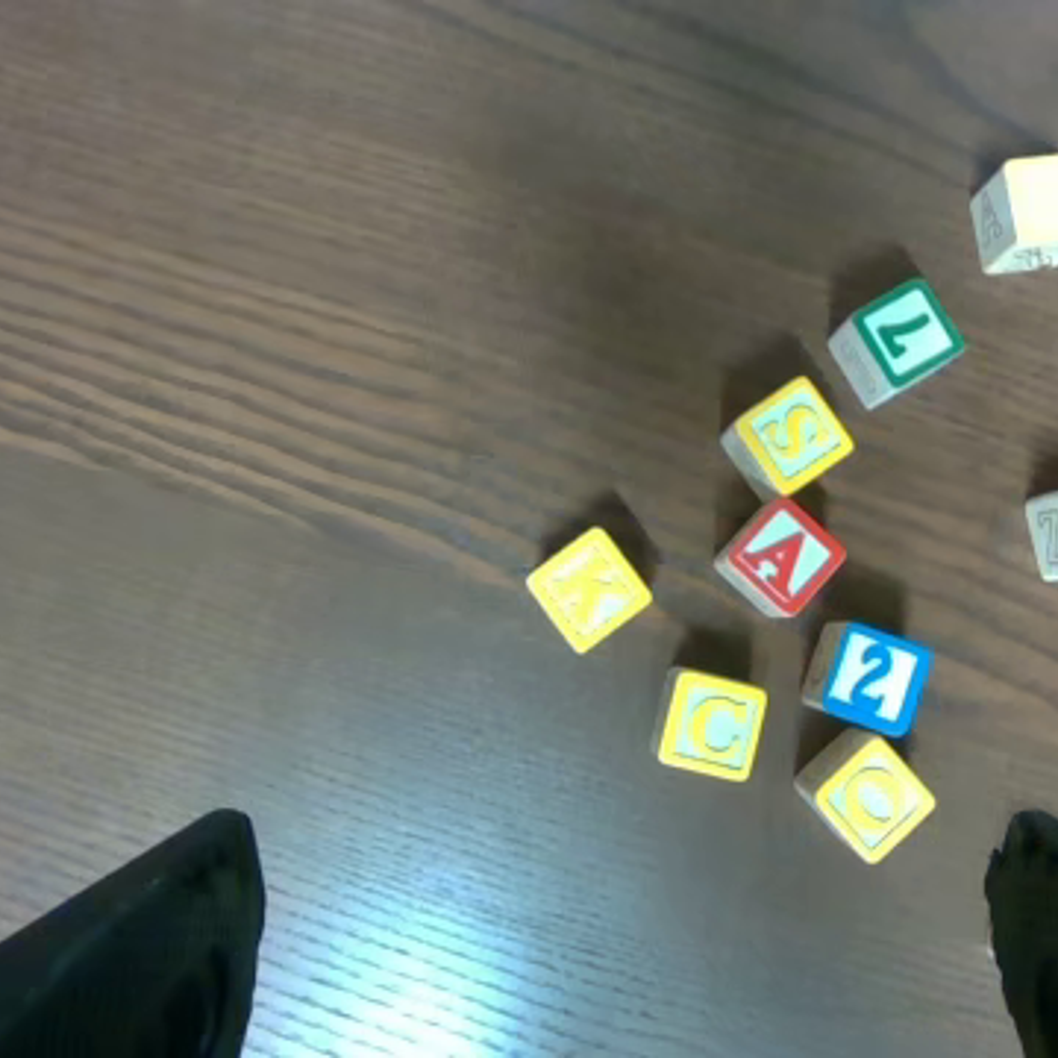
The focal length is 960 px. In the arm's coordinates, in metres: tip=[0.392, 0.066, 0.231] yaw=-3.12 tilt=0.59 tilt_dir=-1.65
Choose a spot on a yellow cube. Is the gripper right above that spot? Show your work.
Yellow cube: pixel (589, 589)
Spot straight below the gripper: (565, 714)
Gap right in the picture ≈ 0.006 m
Gap up in the picture ≈ 0.042 m
Picture right, in the arm's axes = (cos(yaw), sin(yaw)) = (cos(-3.12), sin(-3.12)) = (-1.000, -0.022)
Picture up, in the arm's axes = (-sin(yaw), cos(yaw)) = (0.022, -1.000)
Move = gap right · picture right + gap up · picture up = 0.006 · (-1.000, -0.022) + 0.042 · (0.022, -1.000) = (-0.005, -0.042) m
Target = tip + move = (0.392, 0.066) + (-0.005, -0.042) = (0.387, 0.024) m
Distance to move = √((-0.005)² + (-0.042)²) = 0.042 m
Lined up (within 0.02 m)? 0.042 ≥ 0.02, so no
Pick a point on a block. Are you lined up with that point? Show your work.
Block: pixel (1033, 207)
Spot straight below the gripper: (565, 714)
Gap right in the picture ≈ 0.155 m
Gap up in the picture ≈ 0.175 m
Picture right, in the arm's axes = (cos(yaw), sin(yaw)) = (cos(-3.12), sin(-3.12)) = (-1.000, -0.022)
Picture up, in the arm's axes = (-sin(yaw), cos(yaw)) = (0.022, -1.000)
Move = gap right · picture right + gap up · picture up = 0.155 · (-1.000, -0.022) + 0.175 · (0.022, -1.000) = (-0.151, -0.178) m
Target = tip + move = (0.392, 0.066) + (-0.151, -0.178) = (0.241, -0.112) m
Distance to move = √((-0.151)² + (-0.178)²) = 0.233 m
Lined up (within 0.02 m)? 0.233 ≥ 0.02, so no
